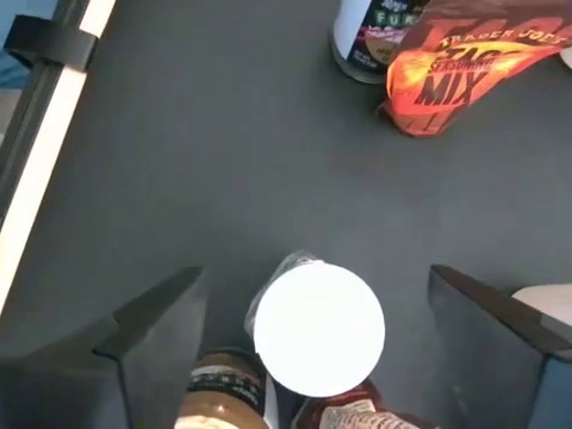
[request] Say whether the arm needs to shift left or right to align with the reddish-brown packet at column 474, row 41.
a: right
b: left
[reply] a
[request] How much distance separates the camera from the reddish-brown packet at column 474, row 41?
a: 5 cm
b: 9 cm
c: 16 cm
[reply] c
